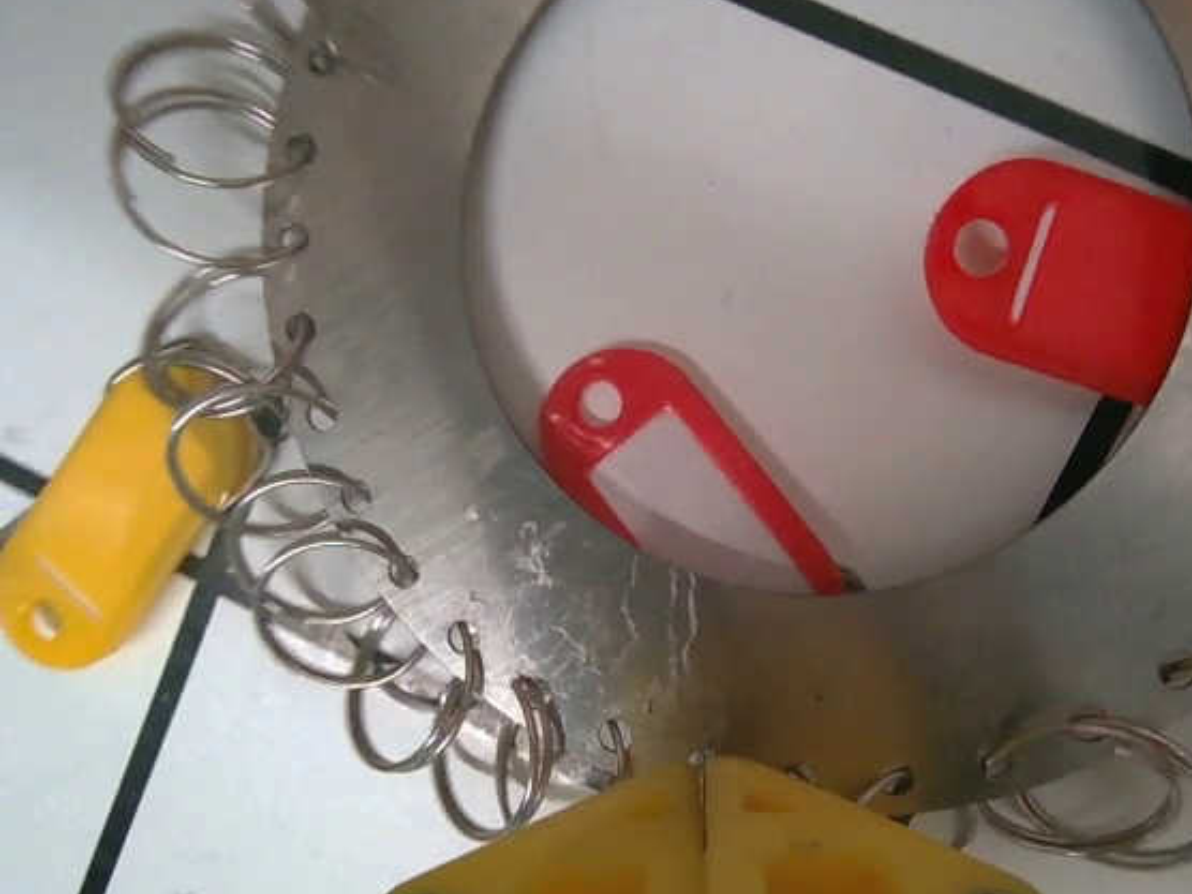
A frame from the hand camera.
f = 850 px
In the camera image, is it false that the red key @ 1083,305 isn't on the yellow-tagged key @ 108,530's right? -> yes
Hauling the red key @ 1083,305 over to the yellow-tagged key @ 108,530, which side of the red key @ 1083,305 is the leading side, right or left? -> left
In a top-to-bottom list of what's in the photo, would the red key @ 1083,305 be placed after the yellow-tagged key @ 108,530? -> no
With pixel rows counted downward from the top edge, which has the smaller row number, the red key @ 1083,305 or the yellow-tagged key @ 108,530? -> the red key
